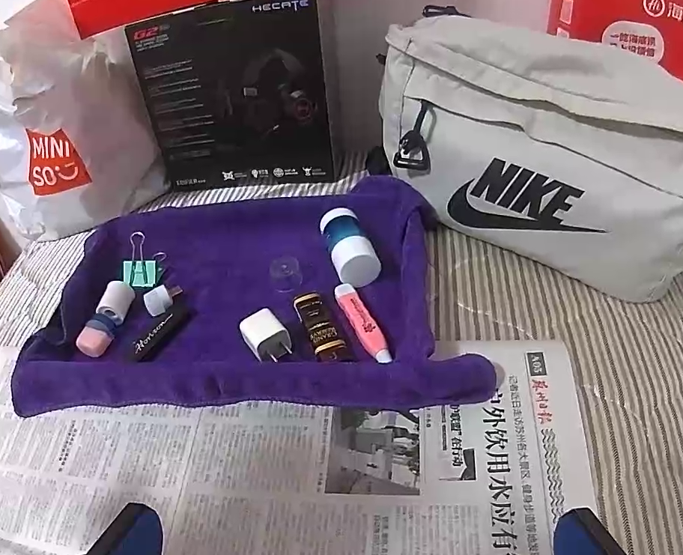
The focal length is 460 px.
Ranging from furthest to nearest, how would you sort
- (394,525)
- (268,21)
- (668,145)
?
1. (268,21)
2. (668,145)
3. (394,525)

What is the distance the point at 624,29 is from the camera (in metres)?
0.35

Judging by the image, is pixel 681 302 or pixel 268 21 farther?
pixel 268 21

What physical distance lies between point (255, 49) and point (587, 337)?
0.42m

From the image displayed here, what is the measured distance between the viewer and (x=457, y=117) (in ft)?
1.26

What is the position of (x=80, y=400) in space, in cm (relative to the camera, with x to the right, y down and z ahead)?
(-22.1, 9.2, 33.2)

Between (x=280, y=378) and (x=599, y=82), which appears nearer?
(x=280, y=378)

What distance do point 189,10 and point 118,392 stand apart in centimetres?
37.8

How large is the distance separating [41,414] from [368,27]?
1.717 ft

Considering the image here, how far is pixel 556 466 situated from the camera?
0.26 m

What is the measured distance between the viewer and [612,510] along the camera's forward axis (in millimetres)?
231

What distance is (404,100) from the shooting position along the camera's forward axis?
409 mm

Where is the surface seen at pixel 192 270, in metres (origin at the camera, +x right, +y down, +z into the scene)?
(-0.146, -0.011, 0.439)

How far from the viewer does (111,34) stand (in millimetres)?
461

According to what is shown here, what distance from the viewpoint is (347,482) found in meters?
0.27

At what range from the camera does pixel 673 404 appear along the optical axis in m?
0.28

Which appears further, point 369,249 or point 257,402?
point 369,249

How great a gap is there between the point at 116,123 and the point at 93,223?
136 millimetres

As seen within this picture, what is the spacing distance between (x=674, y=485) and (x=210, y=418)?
34.3cm

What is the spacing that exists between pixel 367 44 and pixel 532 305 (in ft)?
1.16

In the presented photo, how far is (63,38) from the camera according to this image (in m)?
0.39

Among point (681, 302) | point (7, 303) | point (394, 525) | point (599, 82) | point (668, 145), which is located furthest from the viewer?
point (7, 303)

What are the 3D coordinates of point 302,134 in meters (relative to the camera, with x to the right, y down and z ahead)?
(-0.044, -0.163, 0.505)
